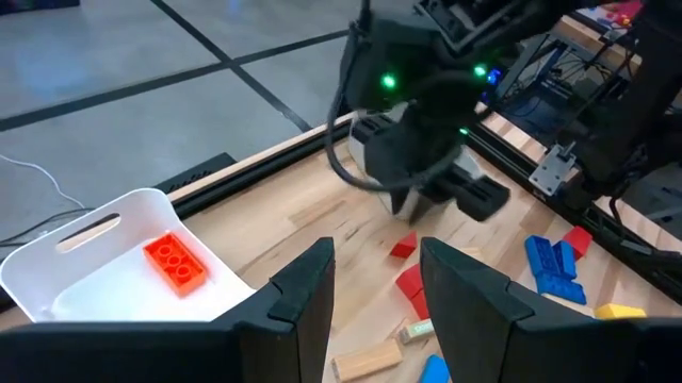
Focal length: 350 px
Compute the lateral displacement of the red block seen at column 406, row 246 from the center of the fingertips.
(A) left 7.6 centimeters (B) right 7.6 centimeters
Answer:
B
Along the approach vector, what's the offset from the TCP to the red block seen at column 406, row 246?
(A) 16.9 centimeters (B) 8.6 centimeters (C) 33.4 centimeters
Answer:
C
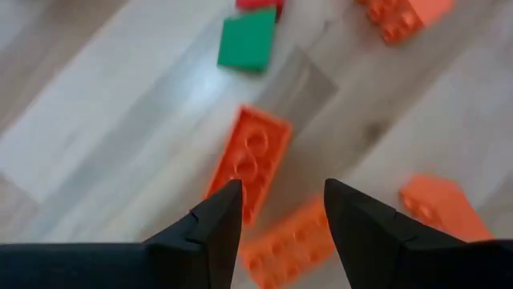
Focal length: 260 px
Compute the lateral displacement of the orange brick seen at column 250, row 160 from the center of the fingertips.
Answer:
left 1.5 centimeters
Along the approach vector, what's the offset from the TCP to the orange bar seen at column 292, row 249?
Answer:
3.0 centimeters
